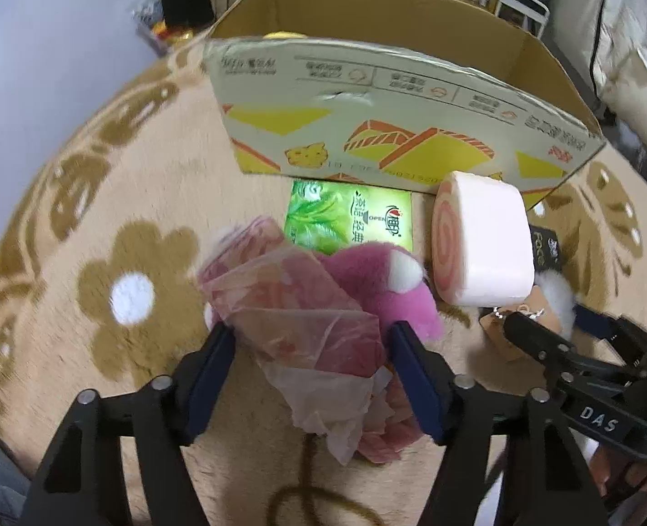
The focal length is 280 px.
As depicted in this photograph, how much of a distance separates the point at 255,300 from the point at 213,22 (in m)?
1.18

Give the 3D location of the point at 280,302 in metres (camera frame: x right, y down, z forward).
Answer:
(-0.015, 0.014, 0.097)

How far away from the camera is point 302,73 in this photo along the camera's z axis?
0.11 metres

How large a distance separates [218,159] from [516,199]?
215mm

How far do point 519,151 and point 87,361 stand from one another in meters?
0.31

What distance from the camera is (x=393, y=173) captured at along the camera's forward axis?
17.8cm

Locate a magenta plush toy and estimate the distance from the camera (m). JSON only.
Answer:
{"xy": [380, 280], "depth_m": 0.119}

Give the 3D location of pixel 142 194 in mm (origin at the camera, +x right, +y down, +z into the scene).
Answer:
(-144, -54, 186)

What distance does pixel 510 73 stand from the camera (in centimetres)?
18.8

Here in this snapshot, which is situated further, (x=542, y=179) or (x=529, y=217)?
(x=529, y=217)

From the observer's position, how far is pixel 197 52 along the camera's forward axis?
29.2cm

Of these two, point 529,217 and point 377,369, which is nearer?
point 377,369

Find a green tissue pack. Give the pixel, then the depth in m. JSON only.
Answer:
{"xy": [348, 216], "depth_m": 0.157}

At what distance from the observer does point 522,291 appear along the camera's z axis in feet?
0.42

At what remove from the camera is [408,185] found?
0.19 metres

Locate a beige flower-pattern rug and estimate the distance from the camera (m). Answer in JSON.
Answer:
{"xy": [103, 248], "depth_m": 0.164}

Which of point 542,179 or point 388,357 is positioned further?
point 542,179

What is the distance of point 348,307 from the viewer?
0.10 meters

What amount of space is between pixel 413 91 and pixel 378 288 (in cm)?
9.4

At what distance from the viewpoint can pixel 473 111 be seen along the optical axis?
0.371ft

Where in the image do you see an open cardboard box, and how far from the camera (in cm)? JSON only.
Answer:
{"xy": [362, 107], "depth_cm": 12.6}

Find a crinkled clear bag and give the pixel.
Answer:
(298, 316)
